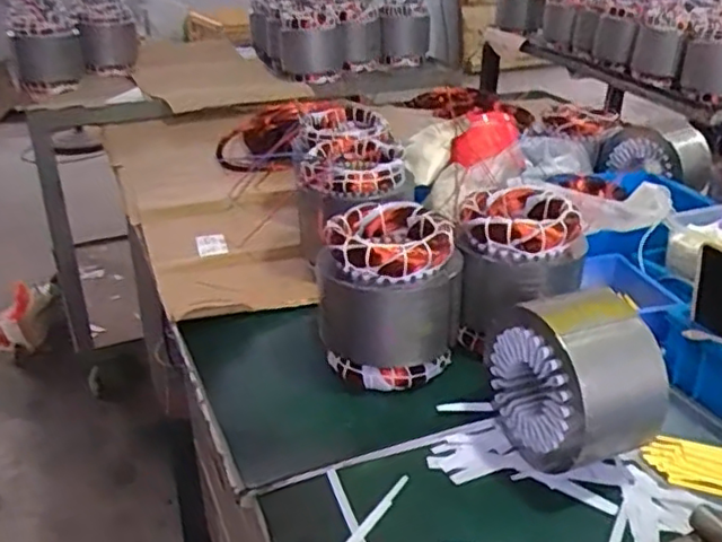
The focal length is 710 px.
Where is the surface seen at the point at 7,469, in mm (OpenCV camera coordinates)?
(-914, 512, 1825)

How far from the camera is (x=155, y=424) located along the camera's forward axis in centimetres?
184.2

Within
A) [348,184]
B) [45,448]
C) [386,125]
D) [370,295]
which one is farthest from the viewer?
[45,448]

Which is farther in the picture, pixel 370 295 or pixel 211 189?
pixel 211 189

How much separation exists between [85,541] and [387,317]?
1.235 metres

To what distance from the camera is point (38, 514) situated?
5.514 feet

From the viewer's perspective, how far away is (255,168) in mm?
1314

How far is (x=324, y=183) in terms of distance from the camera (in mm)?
935

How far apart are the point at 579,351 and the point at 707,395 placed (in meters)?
0.235

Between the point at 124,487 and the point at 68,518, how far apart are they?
141 millimetres

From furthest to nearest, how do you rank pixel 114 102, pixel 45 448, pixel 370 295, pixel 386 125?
pixel 45 448 > pixel 114 102 > pixel 386 125 > pixel 370 295

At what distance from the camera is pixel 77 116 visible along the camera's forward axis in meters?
1.670

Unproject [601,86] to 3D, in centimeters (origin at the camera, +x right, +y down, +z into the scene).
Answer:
(71.7, -54.9, 210.3)

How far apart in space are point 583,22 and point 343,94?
0.760 m

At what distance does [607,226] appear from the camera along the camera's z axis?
2.962 feet

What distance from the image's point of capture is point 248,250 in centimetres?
105.6

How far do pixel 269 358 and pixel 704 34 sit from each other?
1401 millimetres

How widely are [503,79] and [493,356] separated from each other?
225.8 centimetres

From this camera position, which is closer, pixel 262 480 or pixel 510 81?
pixel 262 480

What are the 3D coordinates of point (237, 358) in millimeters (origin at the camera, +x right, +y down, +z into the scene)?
(-142, 101, 815)

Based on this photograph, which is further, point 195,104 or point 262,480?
point 195,104

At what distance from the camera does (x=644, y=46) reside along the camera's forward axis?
5.947ft

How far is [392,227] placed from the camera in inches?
31.45
